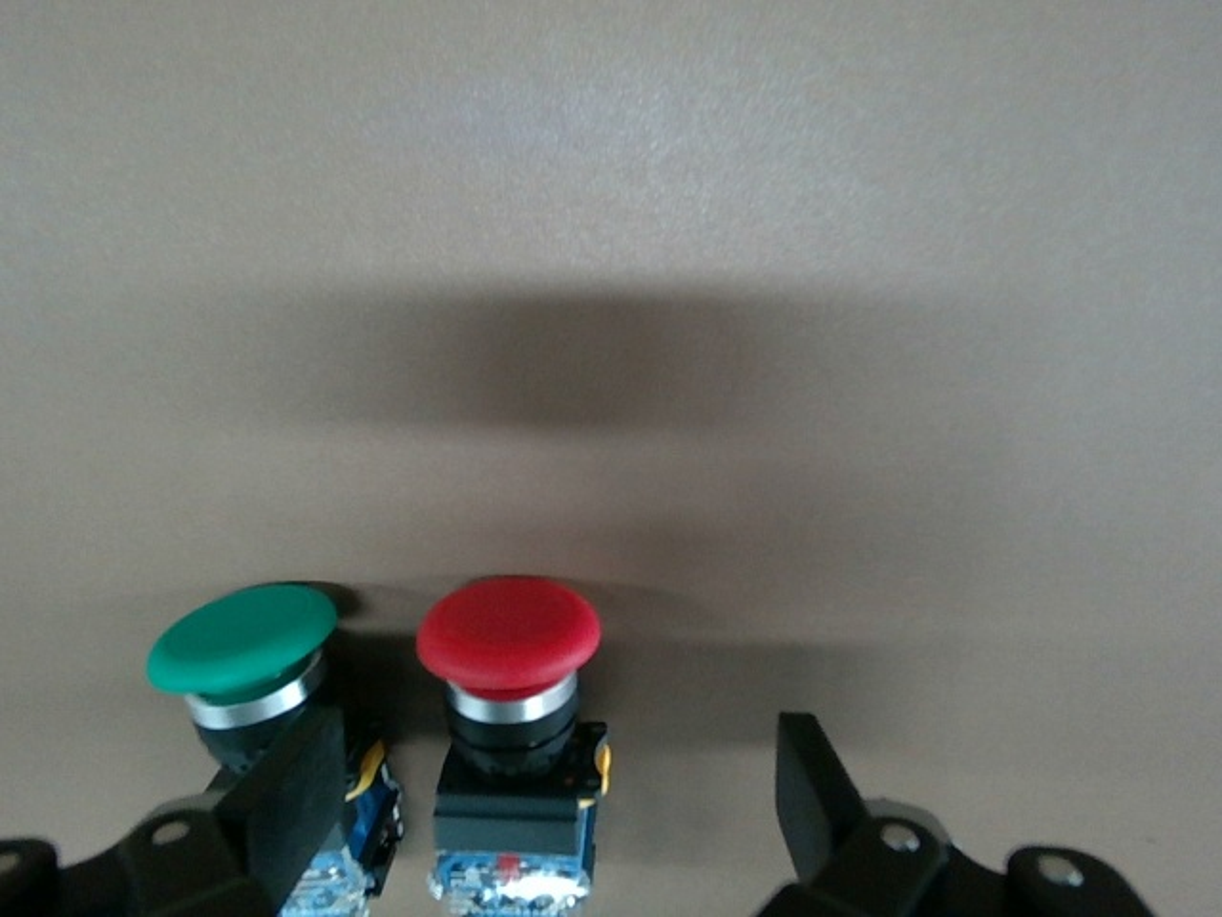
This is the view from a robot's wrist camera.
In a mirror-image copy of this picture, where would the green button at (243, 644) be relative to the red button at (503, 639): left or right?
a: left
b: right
b

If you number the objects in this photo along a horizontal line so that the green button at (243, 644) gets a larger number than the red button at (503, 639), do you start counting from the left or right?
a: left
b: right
b

